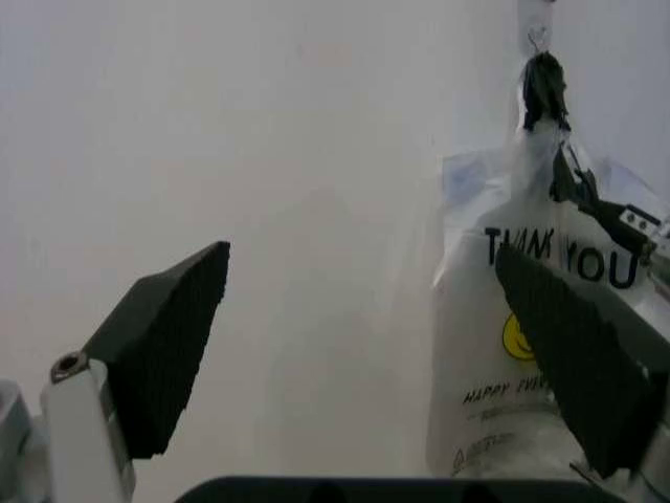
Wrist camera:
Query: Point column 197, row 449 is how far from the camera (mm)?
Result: Around 432 mm
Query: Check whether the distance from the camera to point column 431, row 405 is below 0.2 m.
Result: No
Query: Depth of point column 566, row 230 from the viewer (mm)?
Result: Around 400 mm
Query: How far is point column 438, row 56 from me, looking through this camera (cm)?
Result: Around 40.2 cm
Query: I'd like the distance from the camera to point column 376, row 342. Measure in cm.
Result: Around 43.6 cm
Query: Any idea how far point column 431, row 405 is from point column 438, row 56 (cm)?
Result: Around 32.9 cm
